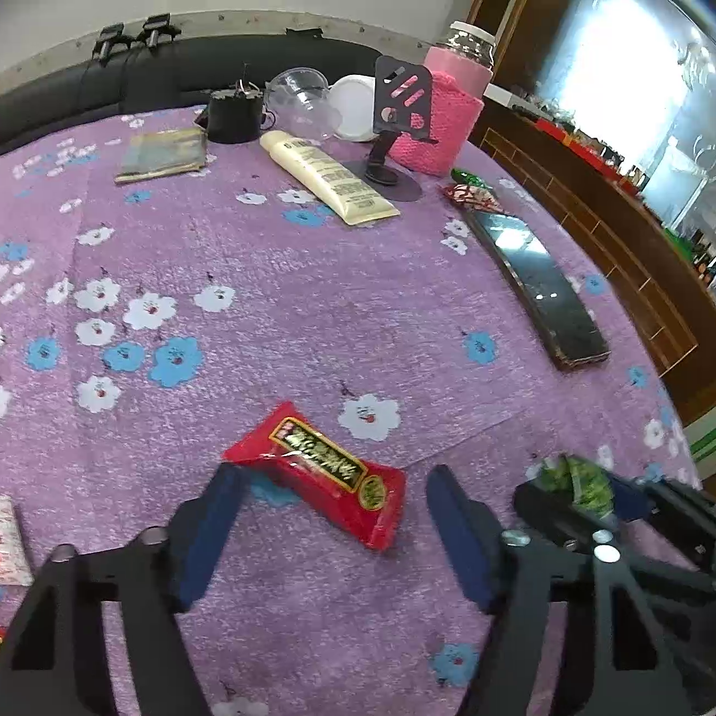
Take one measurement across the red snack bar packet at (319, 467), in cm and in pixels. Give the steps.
Physical size ≈ 6.5 cm
Edges: (254, 428), (400, 517)
Apparent size = √((400 - 254)² + (517 - 428)²) = 171 px
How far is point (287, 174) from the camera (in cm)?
24.7
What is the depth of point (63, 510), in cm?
9.5
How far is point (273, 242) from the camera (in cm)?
19.4
